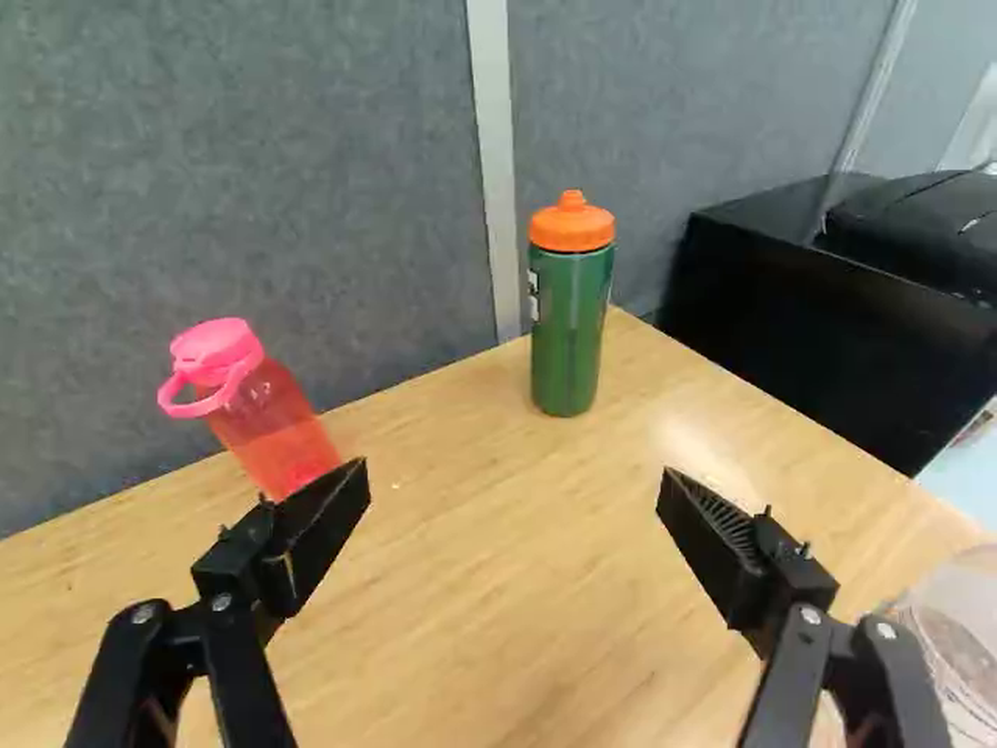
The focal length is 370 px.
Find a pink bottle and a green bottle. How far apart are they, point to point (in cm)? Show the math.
Pink bottle: pixel (254, 405), depth ≈ 26.4 cm
Green bottle: pixel (572, 232), depth ≈ 28.5 cm
Difference across the image ≈ 26.5 cm
Depth difference = 28.5 - 26.4 = 2.1 cm
Distance = √(difference across the image² + depth difference²) = √(26.5² + 2.1²) = 26.6 cm
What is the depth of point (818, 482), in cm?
33.6
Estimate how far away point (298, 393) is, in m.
0.310
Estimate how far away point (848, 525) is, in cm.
30.4
